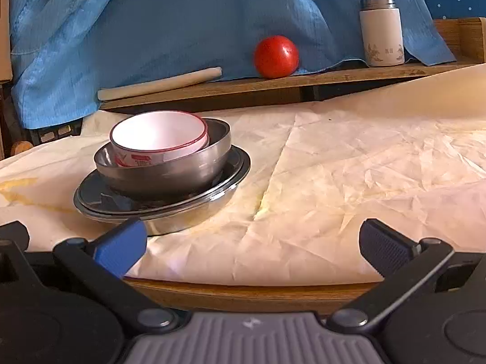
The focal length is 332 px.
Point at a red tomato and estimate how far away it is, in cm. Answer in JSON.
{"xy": [276, 57], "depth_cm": 49.5}
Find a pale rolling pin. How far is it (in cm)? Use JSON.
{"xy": [160, 83], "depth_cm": 56.8}
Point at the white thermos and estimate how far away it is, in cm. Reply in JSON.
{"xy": [381, 31], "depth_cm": 46.6}
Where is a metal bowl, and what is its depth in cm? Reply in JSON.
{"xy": [168, 173], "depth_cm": 24.4}
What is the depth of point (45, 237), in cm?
22.6
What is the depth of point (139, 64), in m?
0.594
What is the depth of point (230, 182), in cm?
25.3
